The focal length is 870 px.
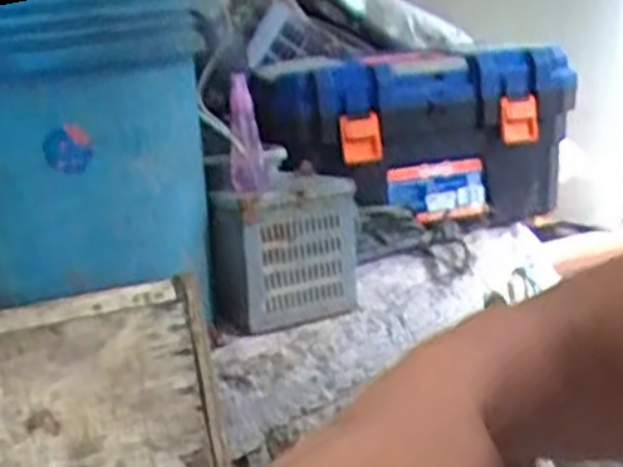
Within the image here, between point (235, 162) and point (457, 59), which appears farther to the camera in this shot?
point (457, 59)

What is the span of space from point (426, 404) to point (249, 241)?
0.658m

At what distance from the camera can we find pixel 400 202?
1.250 metres

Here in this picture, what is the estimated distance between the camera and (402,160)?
1.239 m

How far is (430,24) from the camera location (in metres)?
2.020

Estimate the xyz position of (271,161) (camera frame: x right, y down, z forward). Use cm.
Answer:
(-5.3, -9.7, 116.7)

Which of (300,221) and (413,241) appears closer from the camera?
(300,221)

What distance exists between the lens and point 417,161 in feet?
4.102

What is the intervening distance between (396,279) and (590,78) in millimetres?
888

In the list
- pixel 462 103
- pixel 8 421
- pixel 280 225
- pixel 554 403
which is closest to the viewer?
pixel 554 403

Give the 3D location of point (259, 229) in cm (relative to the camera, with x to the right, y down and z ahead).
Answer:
(-5.6, -0.5, 94.2)

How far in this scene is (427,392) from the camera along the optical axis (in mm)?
299

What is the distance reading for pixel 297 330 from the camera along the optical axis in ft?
3.204

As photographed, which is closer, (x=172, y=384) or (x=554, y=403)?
(x=554, y=403)

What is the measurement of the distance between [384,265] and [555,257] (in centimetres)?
73.8

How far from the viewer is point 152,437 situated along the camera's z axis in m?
0.768

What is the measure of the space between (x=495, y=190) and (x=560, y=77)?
0.195m

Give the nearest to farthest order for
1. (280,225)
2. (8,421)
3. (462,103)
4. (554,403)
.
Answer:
(554,403)
(8,421)
(280,225)
(462,103)

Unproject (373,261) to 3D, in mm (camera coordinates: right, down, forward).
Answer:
(85, 38, 1183)

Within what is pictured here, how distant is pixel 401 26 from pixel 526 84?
2.378 ft

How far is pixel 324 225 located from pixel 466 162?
0.373 m

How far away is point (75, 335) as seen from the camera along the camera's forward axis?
774mm

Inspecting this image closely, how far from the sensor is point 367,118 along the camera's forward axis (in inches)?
46.87
